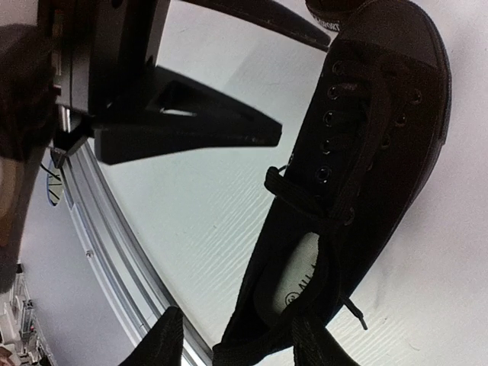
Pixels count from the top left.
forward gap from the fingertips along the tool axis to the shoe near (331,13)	13 cm
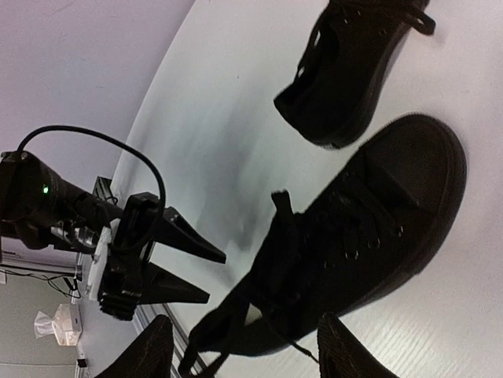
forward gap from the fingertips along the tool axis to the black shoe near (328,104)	13 cm
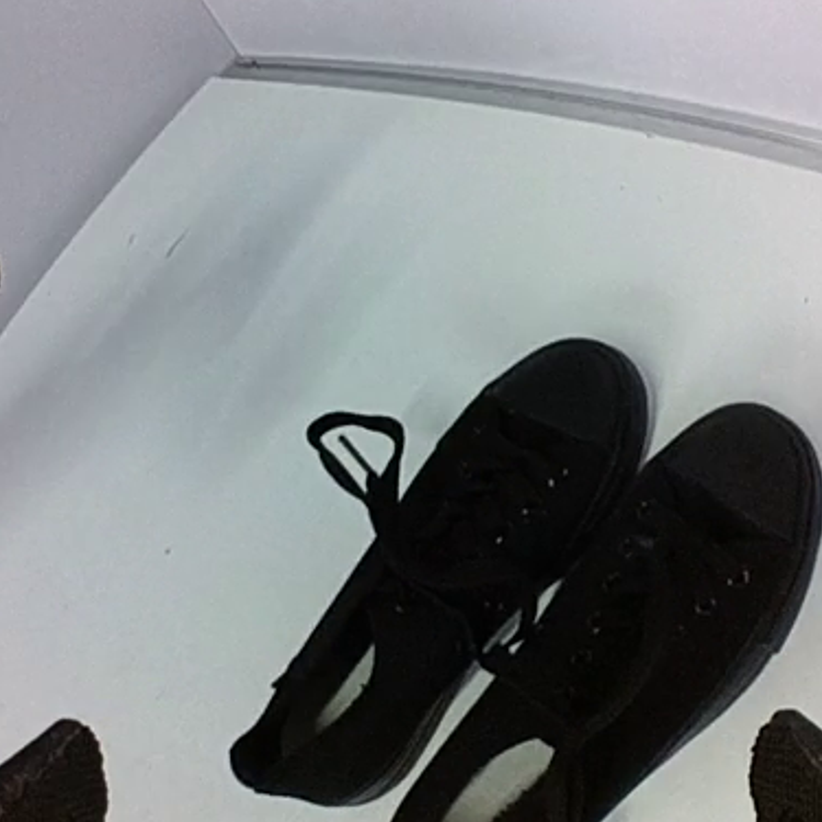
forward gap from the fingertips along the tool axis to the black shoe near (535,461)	21 cm
